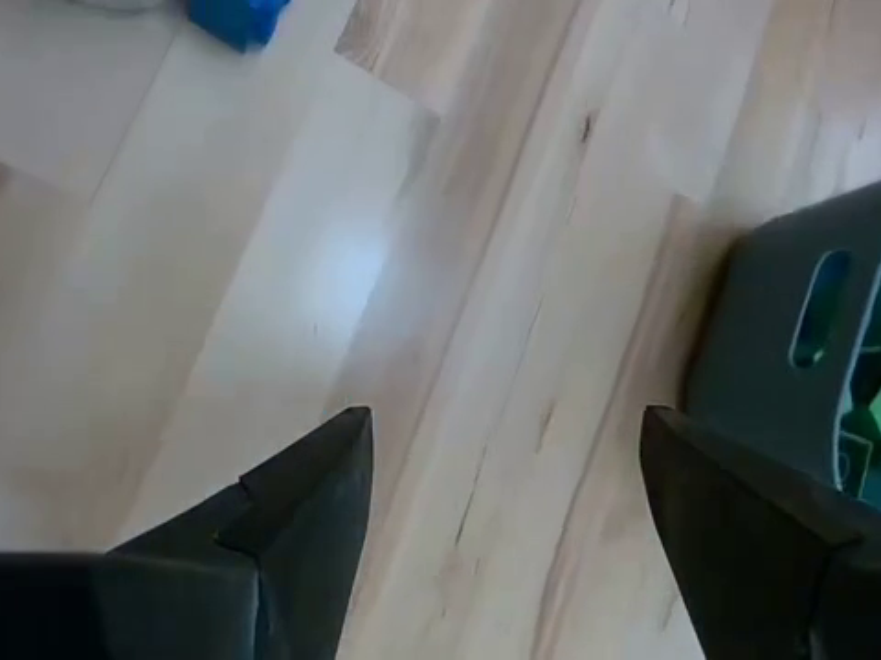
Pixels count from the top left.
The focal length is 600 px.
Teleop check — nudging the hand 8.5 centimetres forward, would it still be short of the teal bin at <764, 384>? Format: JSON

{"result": true}

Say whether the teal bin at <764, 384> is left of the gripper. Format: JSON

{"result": false}

